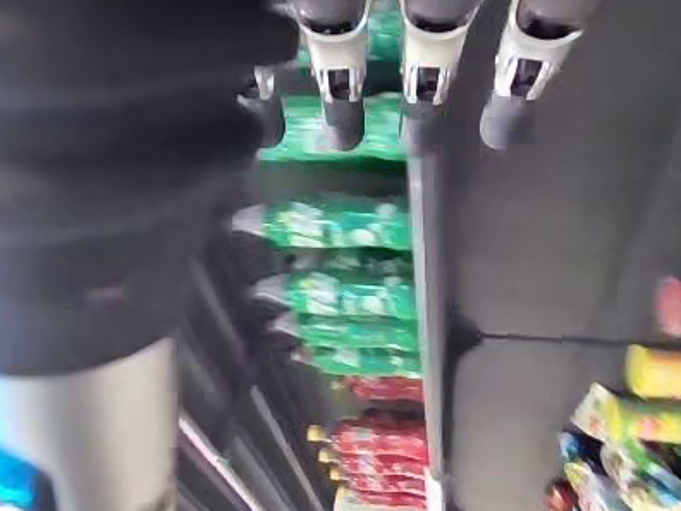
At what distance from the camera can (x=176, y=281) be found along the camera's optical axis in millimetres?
89

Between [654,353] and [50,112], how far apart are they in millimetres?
845

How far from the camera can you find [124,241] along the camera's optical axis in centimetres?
7.6

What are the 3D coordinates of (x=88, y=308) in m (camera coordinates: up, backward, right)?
(-0.008, -0.080, -0.039)

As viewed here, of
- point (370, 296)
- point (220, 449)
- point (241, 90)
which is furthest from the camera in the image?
point (220, 449)

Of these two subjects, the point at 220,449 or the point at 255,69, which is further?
the point at 220,449

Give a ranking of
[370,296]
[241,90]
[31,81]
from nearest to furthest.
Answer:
[31,81]
[241,90]
[370,296]

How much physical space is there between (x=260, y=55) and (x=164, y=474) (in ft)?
0.30

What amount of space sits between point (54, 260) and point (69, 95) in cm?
2.5

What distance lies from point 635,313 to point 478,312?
211 millimetres

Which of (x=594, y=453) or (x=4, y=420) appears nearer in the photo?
(x=4, y=420)

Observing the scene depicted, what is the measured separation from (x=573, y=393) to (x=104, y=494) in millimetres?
921

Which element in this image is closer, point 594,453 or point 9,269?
point 9,269

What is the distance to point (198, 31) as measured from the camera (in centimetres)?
6.4

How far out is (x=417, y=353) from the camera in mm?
673

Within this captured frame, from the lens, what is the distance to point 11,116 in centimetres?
5.9

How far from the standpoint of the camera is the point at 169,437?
111 millimetres

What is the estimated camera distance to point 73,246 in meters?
0.07

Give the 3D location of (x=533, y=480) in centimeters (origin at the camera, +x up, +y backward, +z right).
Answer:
(-48.2, -113.8, 41.2)

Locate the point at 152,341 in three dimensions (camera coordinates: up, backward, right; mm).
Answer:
(-15, -92, -34)

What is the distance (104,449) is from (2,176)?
57 mm

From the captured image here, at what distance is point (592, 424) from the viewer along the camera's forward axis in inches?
34.84

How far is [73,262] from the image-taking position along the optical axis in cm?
7.4
